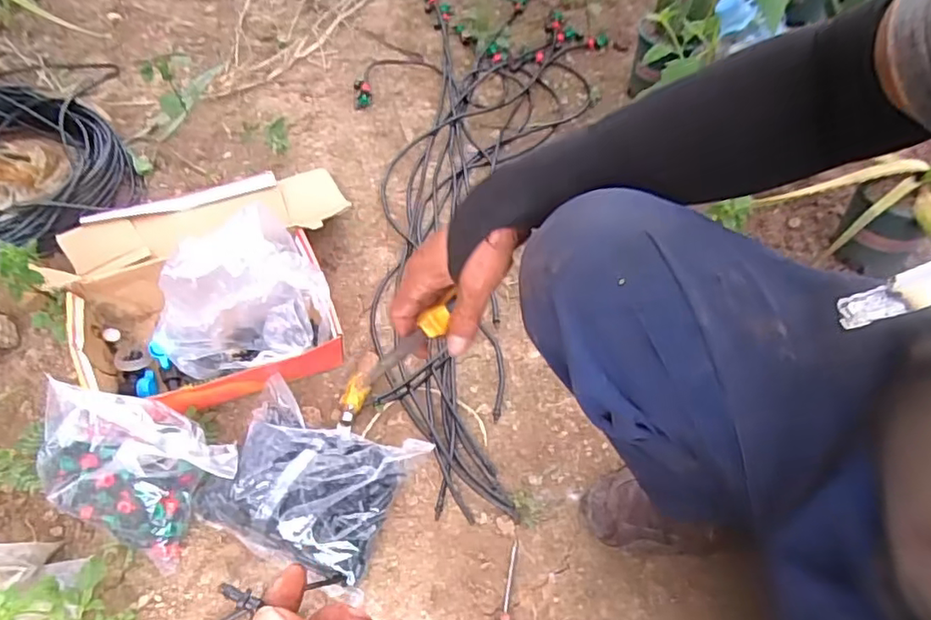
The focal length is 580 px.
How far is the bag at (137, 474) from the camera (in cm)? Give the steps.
Endpoints: (48, 378), (226, 479)
True size ≈ 21.9 cm
Size in the image = √((226 - 48)² + (479 - 378)²) = 205 px
Distance from the camera = focal length × true size / size in the image = 580 × 21.9 / 205 = 62.0 cm
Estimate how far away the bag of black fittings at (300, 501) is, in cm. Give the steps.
Endpoints: (205, 488), (365, 573)
True size ≈ 20.3 cm
Size in the image = √((365 - 205)² + (573 - 488)²) = 181 px
Distance from the camera = focal length × true size / size in the image = 580 × 20.3 / 181 = 65.0 cm
